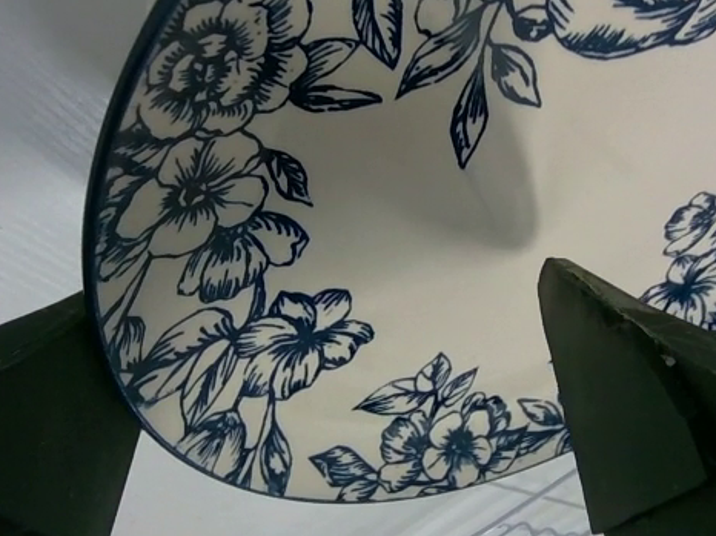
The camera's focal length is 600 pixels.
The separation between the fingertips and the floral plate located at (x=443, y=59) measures 0.059 m.
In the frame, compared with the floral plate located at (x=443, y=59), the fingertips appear lower.
